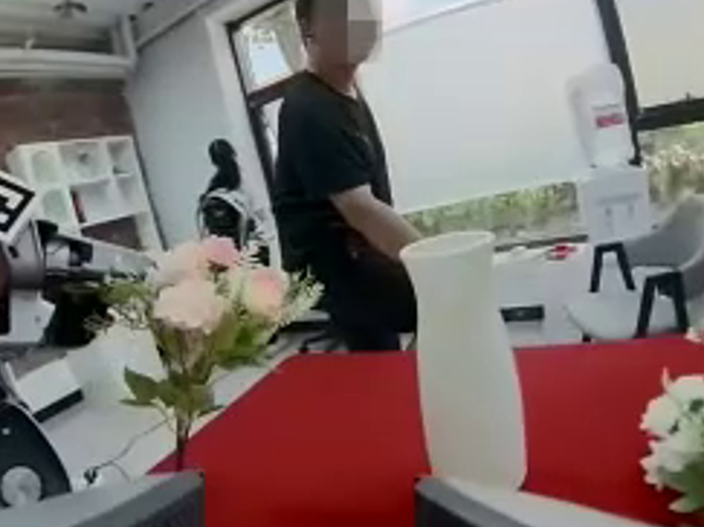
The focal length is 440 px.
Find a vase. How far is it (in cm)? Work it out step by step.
Pixel: (459, 357)
Edges: (419, 368), (514, 357)
Span in pixels = √((514 - 419)² + (368 - 357)²) = 96 px
Actual span ≈ 8.0 cm
Distance from the camera = focal length × actual span / span in pixels = 440 × 8.0 / 96 = 36.7 cm
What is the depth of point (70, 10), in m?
2.232
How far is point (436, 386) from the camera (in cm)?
35.8
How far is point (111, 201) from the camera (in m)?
3.333
